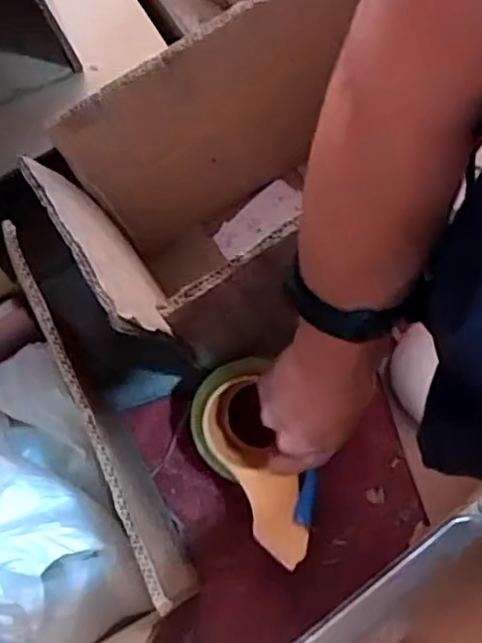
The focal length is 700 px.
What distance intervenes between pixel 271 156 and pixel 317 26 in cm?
15.1

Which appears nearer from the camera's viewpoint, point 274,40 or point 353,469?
point 274,40

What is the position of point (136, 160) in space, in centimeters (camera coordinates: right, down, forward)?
(-7.9, -12.1, 53.2)

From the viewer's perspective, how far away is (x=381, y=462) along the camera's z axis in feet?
2.044

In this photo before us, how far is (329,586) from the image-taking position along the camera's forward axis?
23.48 inches

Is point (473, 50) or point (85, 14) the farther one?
point (85, 14)

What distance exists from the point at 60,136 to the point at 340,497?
1.243 ft

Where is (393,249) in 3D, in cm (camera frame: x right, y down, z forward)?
(7.0, -3.3, 31.7)

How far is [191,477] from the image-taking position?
63.6 centimetres

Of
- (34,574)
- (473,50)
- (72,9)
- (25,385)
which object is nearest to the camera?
(473,50)

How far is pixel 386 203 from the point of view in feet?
0.956

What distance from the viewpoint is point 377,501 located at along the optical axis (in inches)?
24.24

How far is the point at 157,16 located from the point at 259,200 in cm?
19.2

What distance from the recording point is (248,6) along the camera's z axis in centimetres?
45.8

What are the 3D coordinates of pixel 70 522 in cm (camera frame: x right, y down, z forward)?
(-10.9, 12.9, 45.1)

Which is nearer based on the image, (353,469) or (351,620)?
(351,620)

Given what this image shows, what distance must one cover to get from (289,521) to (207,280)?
0.237 metres

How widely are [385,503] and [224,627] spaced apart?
17.4 centimetres

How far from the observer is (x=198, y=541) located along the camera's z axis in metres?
0.618

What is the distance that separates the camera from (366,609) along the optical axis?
510 millimetres

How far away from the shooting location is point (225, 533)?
619 millimetres

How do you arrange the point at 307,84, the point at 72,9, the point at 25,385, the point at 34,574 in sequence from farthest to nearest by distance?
1. the point at 72,9
2. the point at 307,84
3. the point at 25,385
4. the point at 34,574

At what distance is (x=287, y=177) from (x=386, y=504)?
0.327 m
